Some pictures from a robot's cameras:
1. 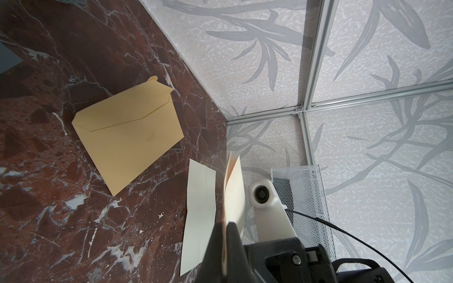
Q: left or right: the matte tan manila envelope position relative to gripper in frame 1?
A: left
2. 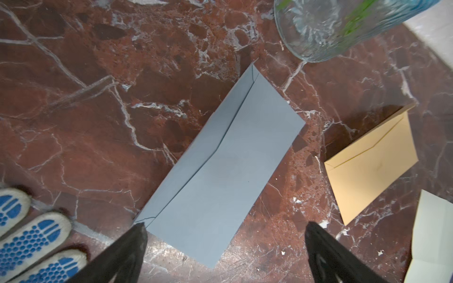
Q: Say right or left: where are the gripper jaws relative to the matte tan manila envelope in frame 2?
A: left
